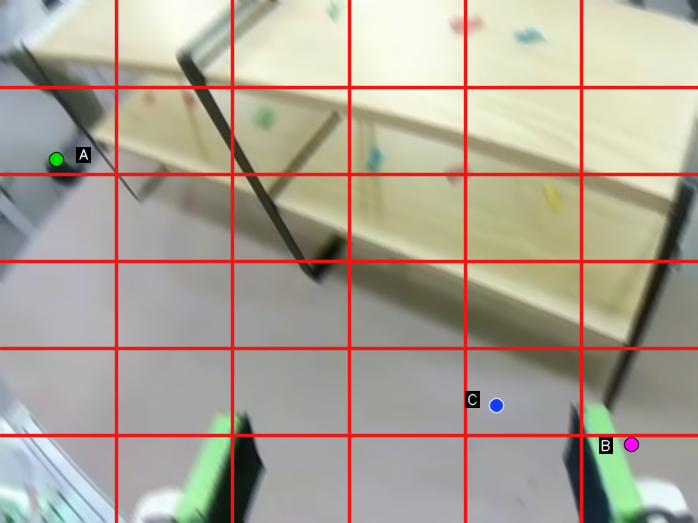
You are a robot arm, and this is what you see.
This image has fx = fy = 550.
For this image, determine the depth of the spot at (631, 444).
49 centimetres
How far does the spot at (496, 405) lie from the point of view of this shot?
56 centimetres
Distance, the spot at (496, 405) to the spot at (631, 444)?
15 centimetres
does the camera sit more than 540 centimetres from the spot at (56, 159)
Nope
